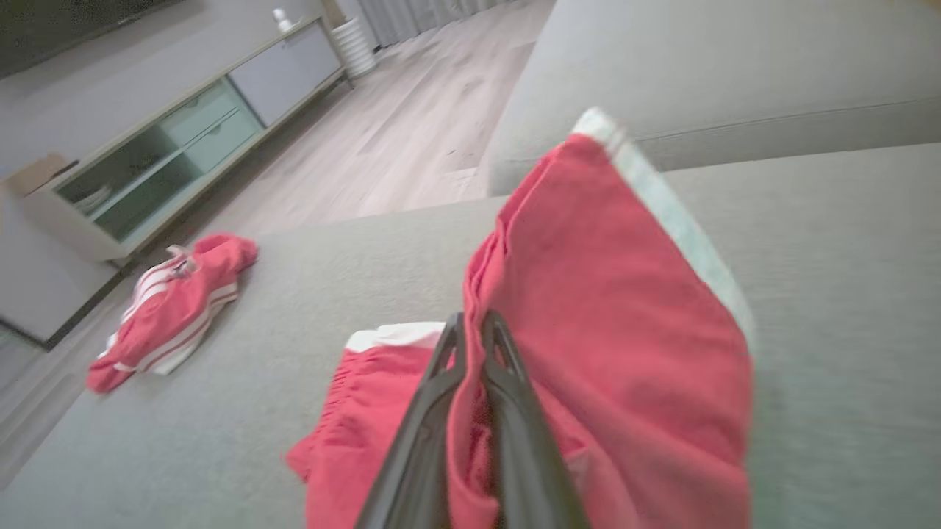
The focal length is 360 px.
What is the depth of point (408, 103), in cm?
196.6
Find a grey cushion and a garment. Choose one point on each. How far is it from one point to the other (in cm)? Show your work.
Grey cushion: pixel (736, 79), depth ≈ 38.0 cm
Garment: pixel (184, 289), depth ≈ 36.2 cm
Gap in the image plane ≈ 62.3 cm
Depth gap = 38.0 − 36.2 = 1.8 cm
Total distance = √(gap in the image plane² + depth gap²) = √(62.3² + 1.8²) = 62.3 cm
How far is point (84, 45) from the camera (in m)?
1.584
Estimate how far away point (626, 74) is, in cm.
45.9
